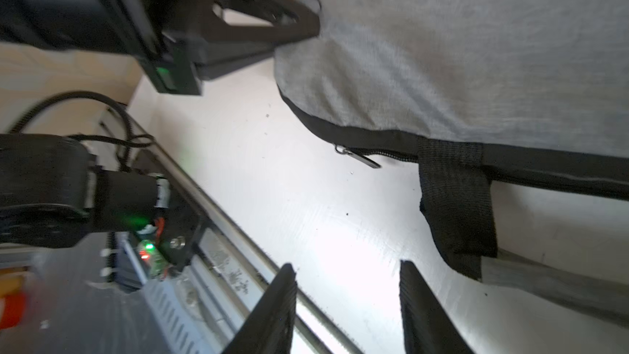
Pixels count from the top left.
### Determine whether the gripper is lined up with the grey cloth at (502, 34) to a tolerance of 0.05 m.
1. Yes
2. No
2.

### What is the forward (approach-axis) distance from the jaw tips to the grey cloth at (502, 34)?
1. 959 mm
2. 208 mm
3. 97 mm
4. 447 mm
3.

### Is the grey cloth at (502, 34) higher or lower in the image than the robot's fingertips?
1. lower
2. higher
2.

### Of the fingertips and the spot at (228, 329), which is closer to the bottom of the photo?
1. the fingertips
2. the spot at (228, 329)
2.

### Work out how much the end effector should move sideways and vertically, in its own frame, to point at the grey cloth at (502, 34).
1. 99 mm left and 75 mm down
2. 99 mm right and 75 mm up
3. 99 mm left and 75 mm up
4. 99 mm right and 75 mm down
2.

